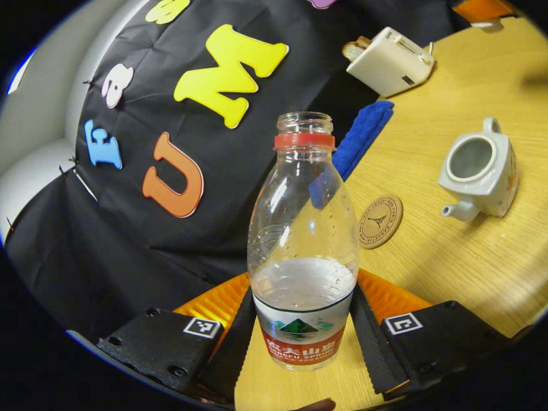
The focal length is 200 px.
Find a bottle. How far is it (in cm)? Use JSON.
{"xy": [303, 249], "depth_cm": 8.4}
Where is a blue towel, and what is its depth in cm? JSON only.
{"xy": [318, 190], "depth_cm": 8.7}
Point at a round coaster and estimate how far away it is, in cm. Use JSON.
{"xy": [375, 233], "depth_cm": 28.8}
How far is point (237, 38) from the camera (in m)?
0.449
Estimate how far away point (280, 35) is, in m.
0.446
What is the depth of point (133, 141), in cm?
57.7
